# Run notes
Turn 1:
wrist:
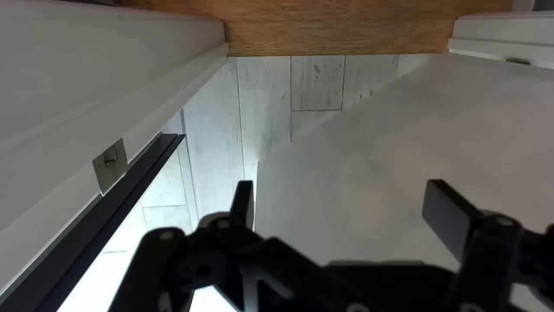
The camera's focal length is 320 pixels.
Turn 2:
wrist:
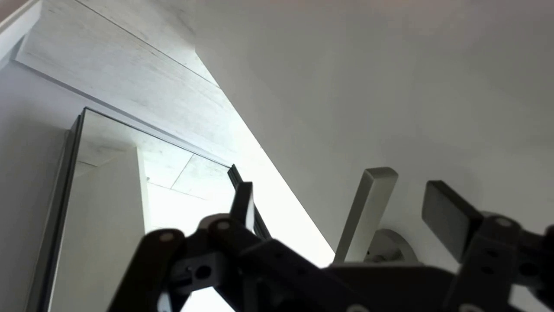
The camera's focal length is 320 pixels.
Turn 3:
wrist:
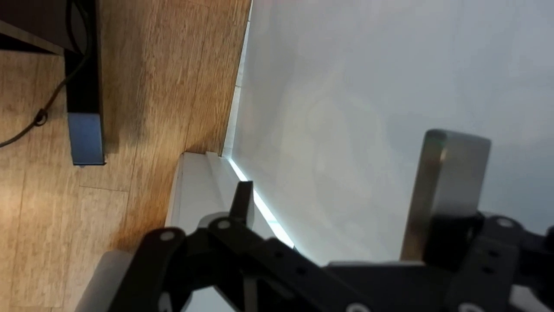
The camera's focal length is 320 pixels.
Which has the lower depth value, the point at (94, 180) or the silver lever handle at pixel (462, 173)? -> The silver lever handle at pixel (462, 173)
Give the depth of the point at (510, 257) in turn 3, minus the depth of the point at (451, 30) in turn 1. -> -3.7 ft
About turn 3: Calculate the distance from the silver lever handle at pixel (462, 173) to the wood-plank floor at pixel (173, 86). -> Roughly 3.4 ft
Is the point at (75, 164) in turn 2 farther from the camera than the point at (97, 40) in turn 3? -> No
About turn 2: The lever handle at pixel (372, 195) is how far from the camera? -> Roughly 0.7 ft
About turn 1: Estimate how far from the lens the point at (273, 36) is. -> Roughly 4.0 ft
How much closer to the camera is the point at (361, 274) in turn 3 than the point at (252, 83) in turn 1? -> 3.8 ft
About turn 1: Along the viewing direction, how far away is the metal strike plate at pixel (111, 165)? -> Roughly 0.9 ft
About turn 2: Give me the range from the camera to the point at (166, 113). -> Roughly 3.9 ft
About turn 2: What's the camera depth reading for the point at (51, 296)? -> Roughly 1.1 ft
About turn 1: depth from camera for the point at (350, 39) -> Roughly 4.0 ft
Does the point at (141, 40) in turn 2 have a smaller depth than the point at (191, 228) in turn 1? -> Yes
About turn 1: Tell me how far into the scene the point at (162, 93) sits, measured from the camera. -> Roughly 1.4 ft
